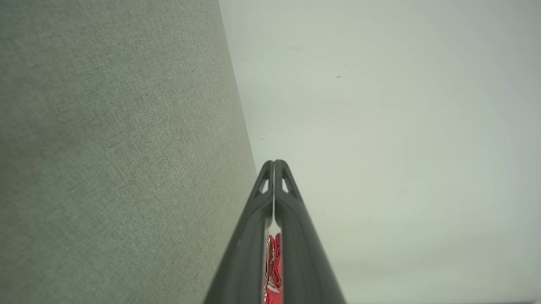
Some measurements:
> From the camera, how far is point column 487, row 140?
19.4 in
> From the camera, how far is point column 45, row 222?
4.2 in
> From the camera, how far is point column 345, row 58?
18.0 in
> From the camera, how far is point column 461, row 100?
18.2 in
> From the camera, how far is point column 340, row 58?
18.0 in
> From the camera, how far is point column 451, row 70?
17.3 in
